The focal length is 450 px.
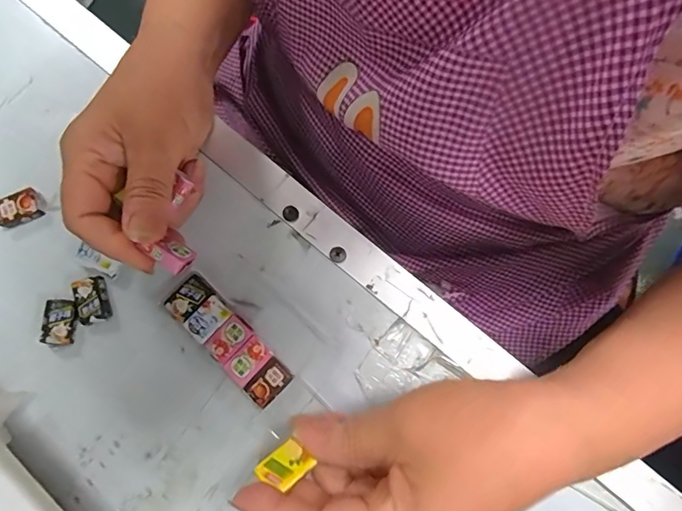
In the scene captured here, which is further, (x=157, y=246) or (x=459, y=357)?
(x=459, y=357)

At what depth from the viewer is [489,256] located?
0.311 metres

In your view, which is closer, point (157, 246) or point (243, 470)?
point (157, 246)

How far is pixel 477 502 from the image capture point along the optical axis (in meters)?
0.167

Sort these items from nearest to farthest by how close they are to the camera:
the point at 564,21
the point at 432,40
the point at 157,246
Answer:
1. the point at 564,21
2. the point at 432,40
3. the point at 157,246

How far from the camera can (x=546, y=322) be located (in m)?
0.323

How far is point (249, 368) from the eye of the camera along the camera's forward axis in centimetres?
25.3

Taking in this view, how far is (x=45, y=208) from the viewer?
0.275 m

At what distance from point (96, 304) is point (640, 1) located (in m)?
0.281

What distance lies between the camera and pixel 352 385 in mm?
261

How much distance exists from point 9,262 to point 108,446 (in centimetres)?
12.6

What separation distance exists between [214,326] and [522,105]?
0.626ft

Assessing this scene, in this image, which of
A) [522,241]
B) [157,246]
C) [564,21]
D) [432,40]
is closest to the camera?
[564,21]

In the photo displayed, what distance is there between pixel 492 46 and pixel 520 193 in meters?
0.071

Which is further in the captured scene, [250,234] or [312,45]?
[250,234]

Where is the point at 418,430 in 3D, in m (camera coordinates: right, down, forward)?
(0.032, 0.072, 0.188)

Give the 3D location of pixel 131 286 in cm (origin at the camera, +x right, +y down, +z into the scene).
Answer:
(-12.6, 1.8, 26.9)

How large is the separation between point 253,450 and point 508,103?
0.217m

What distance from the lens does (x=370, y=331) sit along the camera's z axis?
268 mm

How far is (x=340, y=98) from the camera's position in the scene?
236 millimetres

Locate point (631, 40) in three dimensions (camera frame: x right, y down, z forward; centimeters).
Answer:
(9.0, -6.7, 14.2)

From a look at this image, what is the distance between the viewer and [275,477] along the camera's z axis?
0.204 m

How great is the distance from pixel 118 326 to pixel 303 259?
0.116 metres
